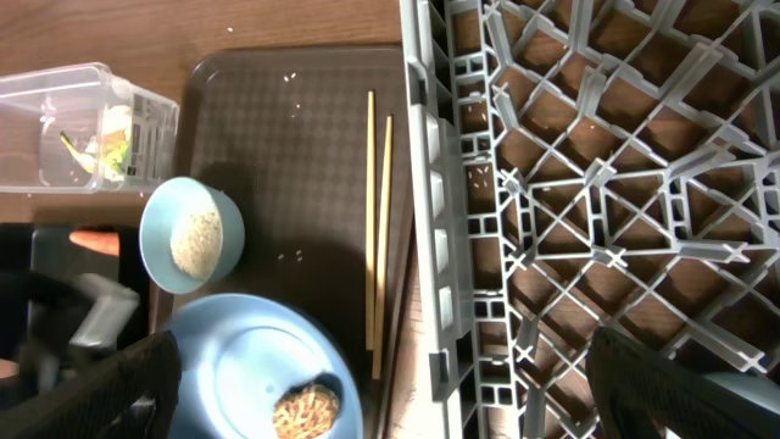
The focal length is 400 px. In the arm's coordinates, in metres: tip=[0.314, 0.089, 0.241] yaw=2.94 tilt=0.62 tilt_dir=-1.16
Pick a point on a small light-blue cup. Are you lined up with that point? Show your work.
Small light-blue cup: at (183, 189)
Where the gripper would land if lowered straight down: (502, 281)
Gap right in the image ≈ -0.328 m
Gap up in the image ≈ 0.087 m
Image right, in the arm's axes = (cos(yaw), sin(yaw)) = (cos(2.94), sin(2.94)) = (-0.980, 0.200)
Image up, in the arm's axes = (-sin(yaw), cos(yaw)) = (-0.200, -0.980)
Move = gap right × image right + gap up × image up = -0.328 × (-0.980, 0.200) + 0.087 × (-0.200, -0.980) = (0.304, -0.151) m
Target = tip + move = (0.314, 0.089) + (0.304, -0.151) = (0.618, -0.062) m
Distance to move = √(0.304² + (-0.151)²) = 0.339 m
Lined up (within 0.02 m)? 0.339 ≥ 0.02, so no
